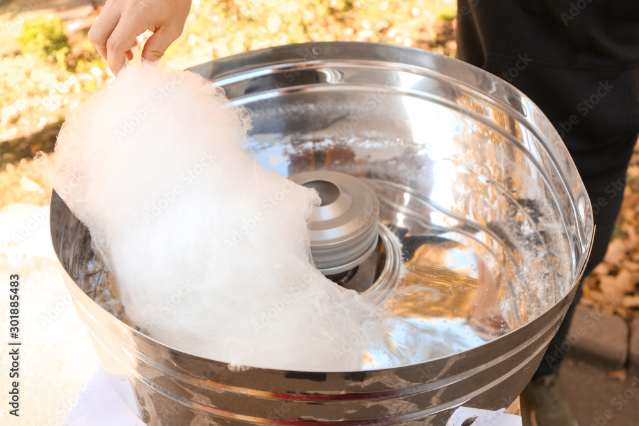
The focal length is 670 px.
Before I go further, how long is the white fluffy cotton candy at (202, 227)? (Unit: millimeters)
340

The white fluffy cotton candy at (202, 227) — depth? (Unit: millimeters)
614

